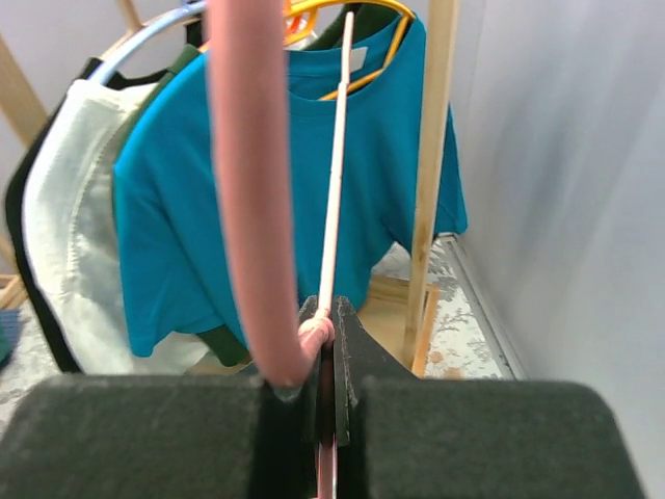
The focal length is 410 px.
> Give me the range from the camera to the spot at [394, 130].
Estimated at 477 millimetres.
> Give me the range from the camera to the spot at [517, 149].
Estimated at 562 millimetres.
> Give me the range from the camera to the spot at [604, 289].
Estimated at 430 millimetres.
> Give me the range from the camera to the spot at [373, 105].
Estimated at 441 millimetres.
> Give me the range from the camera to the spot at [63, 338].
Estimated at 369 millimetres.
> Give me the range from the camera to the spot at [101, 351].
Estimated at 363 millimetres.
